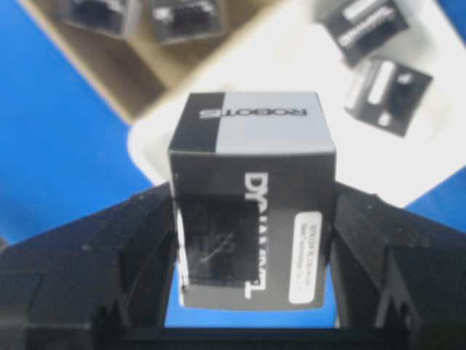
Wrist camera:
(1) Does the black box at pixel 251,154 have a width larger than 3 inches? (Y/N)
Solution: N
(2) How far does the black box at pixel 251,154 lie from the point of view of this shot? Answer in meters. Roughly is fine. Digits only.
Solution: 0.12
